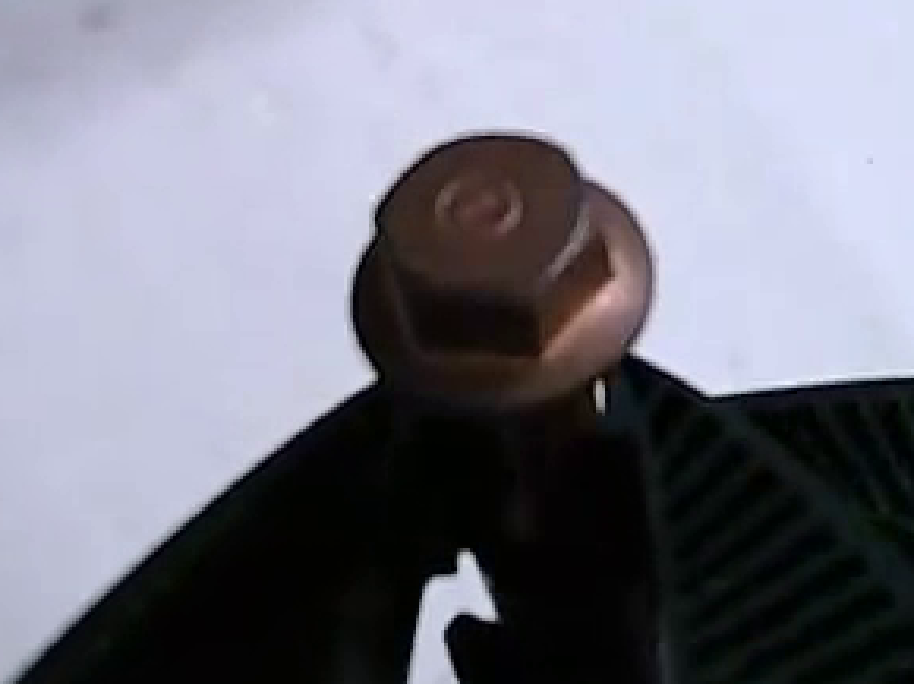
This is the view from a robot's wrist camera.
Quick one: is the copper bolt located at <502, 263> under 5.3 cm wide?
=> yep
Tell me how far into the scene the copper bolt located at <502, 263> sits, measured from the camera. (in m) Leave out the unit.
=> 0.101
